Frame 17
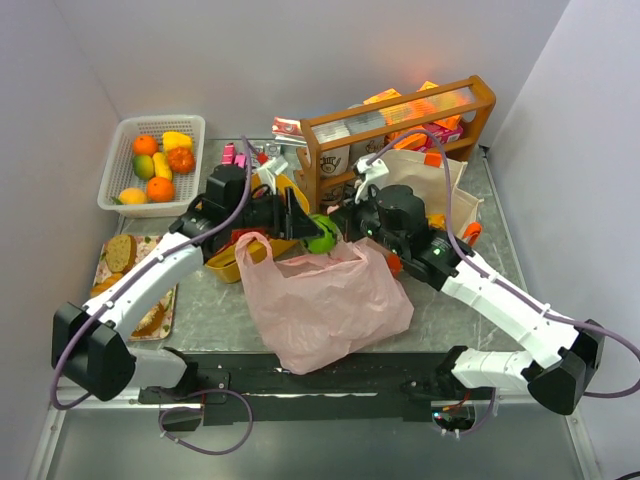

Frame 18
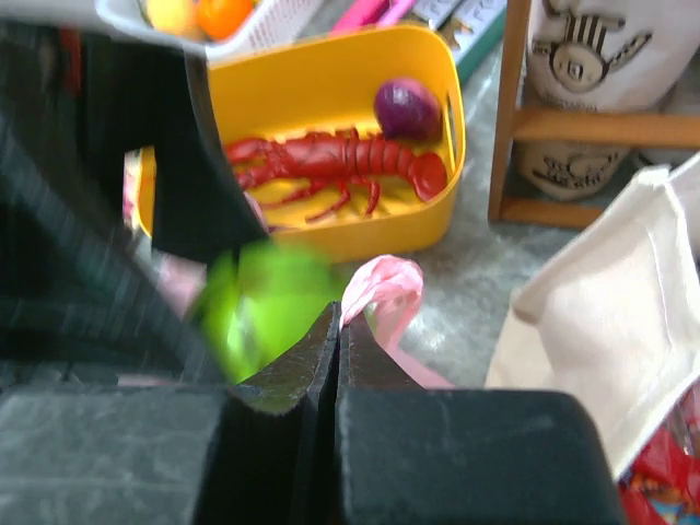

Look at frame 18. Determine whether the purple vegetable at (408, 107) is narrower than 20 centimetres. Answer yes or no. yes
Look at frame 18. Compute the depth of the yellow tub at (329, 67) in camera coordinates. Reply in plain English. Looks like 45.3 centimetres.
